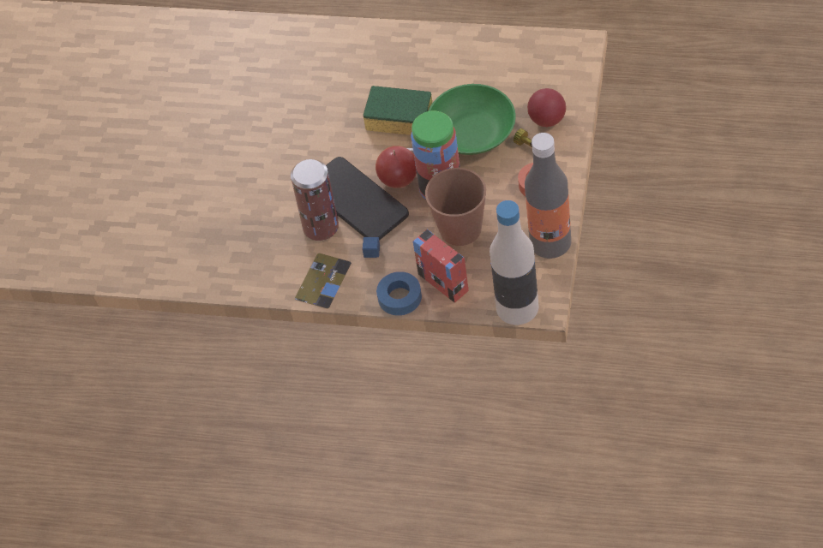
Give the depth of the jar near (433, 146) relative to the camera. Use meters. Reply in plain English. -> Depth: 3.13 metres.
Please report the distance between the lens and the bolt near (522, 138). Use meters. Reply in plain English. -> Estimated at 3.27 metres.
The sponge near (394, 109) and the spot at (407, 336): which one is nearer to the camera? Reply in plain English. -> The sponge near (394, 109) is the nearer one.
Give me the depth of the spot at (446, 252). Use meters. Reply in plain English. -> I'd say 3.08 metres.
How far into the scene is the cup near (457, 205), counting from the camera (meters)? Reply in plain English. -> Roughly 3.21 metres.
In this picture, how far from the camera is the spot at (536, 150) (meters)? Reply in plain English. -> 2.99 metres, roughly.
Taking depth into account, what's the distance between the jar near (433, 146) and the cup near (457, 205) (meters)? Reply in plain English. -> About 0.12 metres, straight-line.
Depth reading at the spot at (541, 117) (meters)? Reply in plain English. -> Roughly 3.26 metres from the viewpoint.
